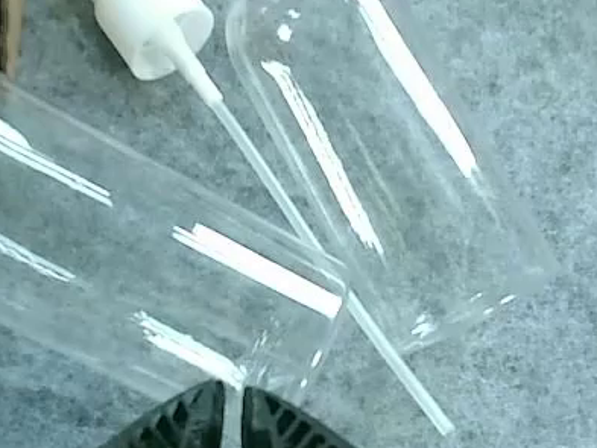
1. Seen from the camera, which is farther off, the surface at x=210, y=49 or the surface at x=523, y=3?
the surface at x=523, y=3
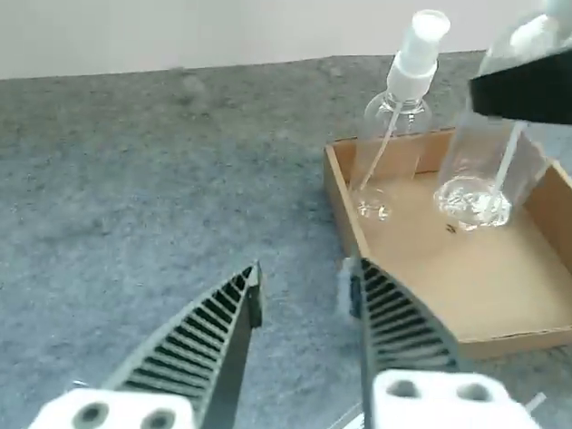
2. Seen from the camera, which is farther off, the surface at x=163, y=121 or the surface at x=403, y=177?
the surface at x=163, y=121
